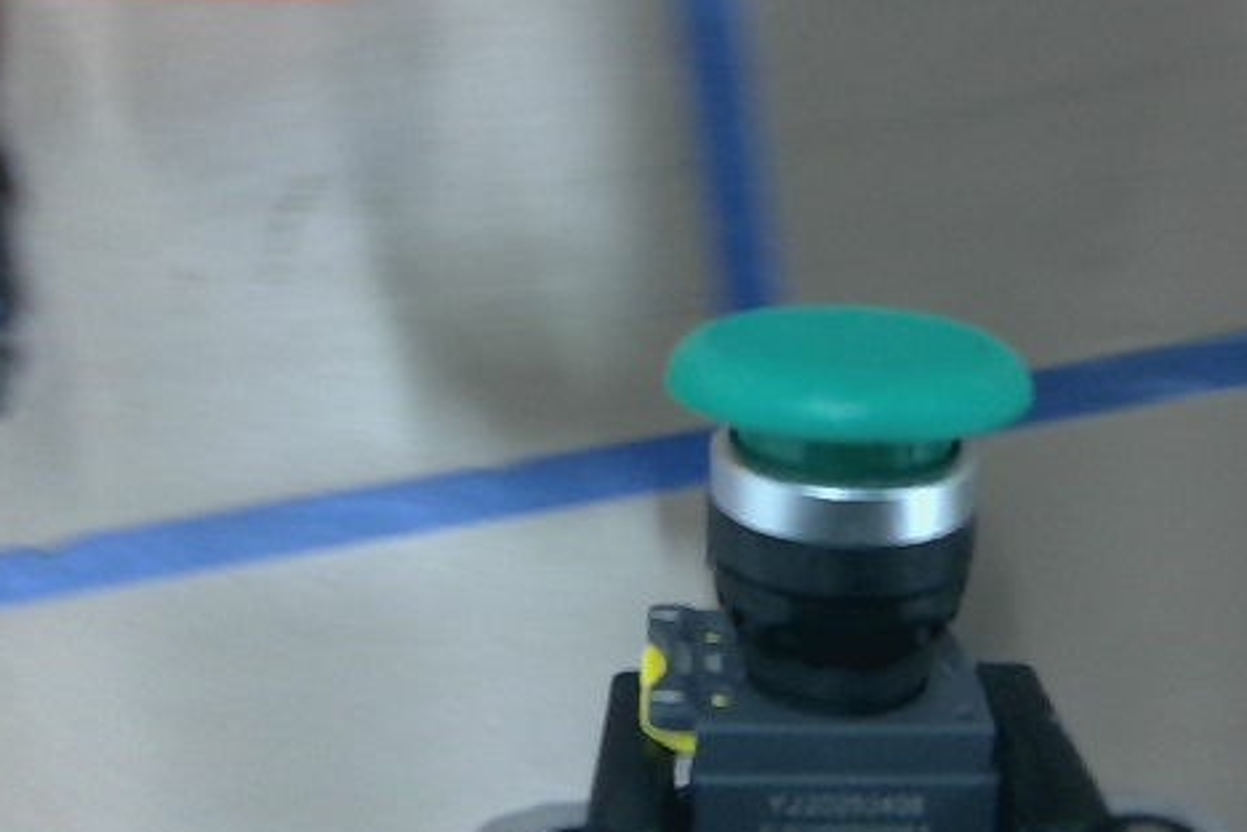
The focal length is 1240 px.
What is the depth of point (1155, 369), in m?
0.233
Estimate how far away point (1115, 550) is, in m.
0.239
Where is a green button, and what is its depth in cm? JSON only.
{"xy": [845, 382], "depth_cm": 12.2}
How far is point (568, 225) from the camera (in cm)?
22.2
